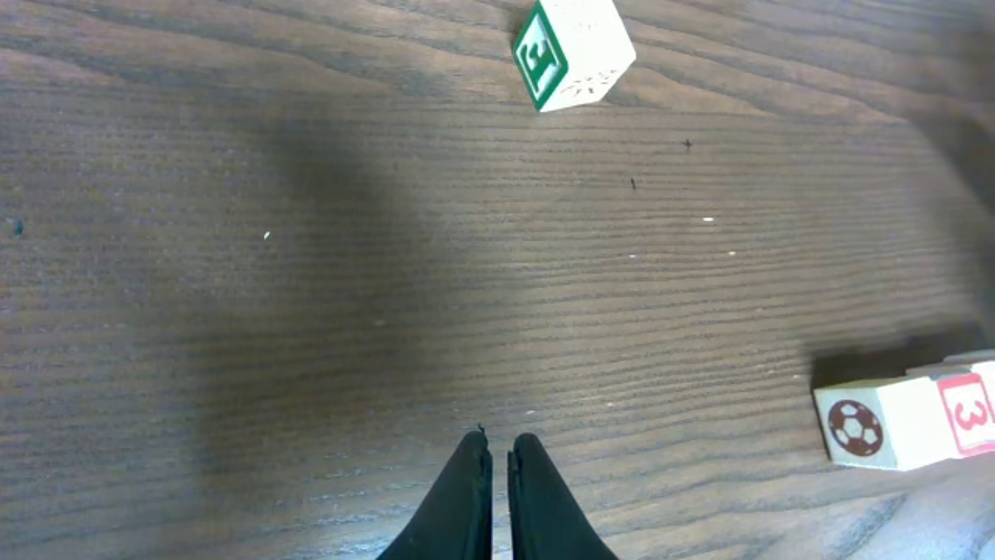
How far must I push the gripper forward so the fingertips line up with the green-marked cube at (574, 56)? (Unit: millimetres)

122 mm

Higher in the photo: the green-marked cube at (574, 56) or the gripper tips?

the green-marked cube at (574, 56)

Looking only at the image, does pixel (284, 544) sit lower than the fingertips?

yes

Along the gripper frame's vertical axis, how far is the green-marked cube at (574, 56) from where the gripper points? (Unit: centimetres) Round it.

7 cm up

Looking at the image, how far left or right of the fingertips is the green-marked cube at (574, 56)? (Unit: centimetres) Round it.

3 cm right

